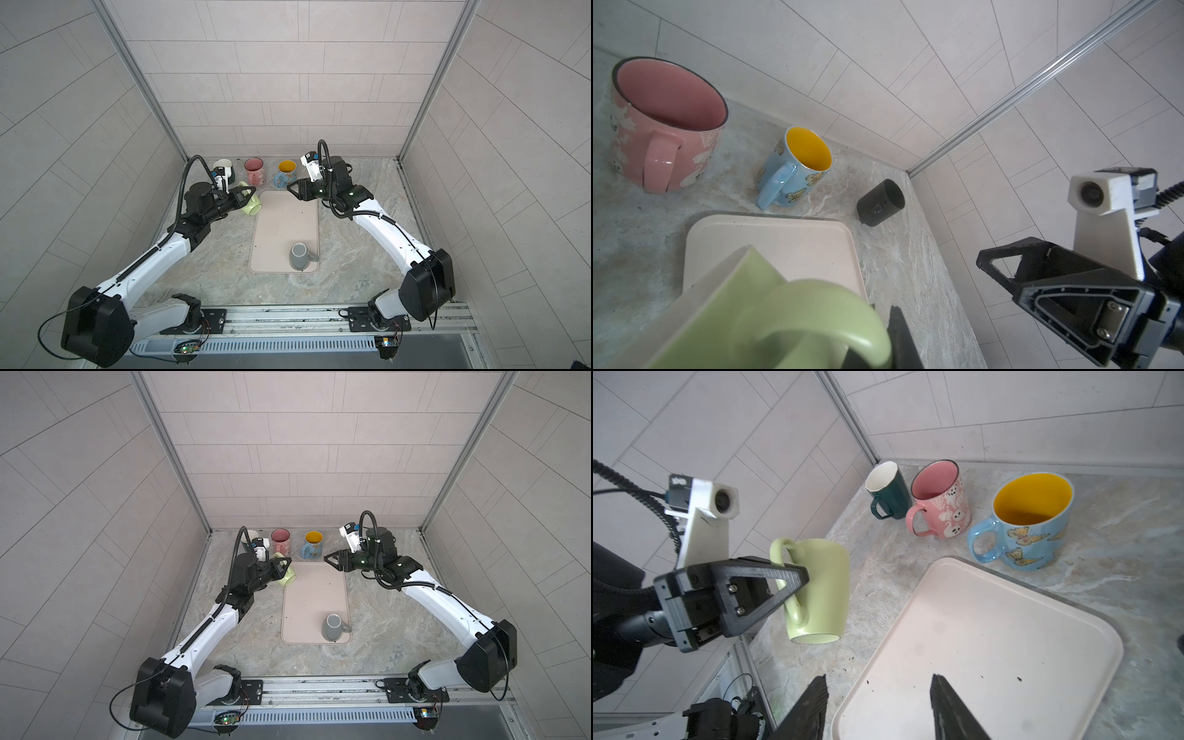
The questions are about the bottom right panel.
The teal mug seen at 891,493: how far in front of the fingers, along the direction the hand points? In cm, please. 42.4
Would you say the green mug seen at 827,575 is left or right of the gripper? left
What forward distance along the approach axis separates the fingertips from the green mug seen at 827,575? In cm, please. 14.6
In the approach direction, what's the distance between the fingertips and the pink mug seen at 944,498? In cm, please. 30.2
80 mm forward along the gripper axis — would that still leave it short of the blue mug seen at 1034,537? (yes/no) yes
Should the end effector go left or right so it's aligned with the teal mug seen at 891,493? right
